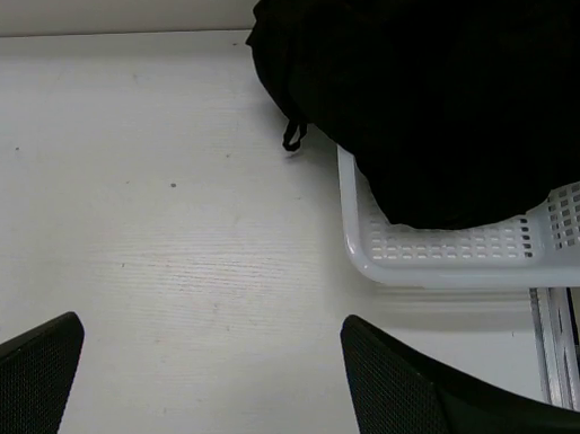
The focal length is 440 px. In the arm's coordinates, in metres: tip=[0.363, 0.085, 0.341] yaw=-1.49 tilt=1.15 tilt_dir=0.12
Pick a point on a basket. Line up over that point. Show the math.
Basket: at (431, 259)
Spot straight below the gripper: (249, 367)
Offset right in the picture: about 0.197 m
Offset up in the picture: about 0.113 m
Picture right, in the arm's axes = (cos(yaw), sin(yaw)) = (cos(-1.49), sin(-1.49)) = (0.081, -0.997)
Picture up, in the arm's axes = (-sin(yaw), cos(yaw)) = (0.997, 0.081)
Move = offset right * picture right + offset up * picture up = 0.197 * (0.081, -0.997) + 0.113 * (0.997, 0.081) = (0.129, -0.187) m
Goal = tip + move = (0.363, 0.085) + (0.129, -0.187) = (0.492, -0.102) m
Length of the move = sqrt(0.129^2 + (-0.187)^2) = 0.227 m
Lined up already (within 0.02 m)? 0.227 >= 0.02, so no
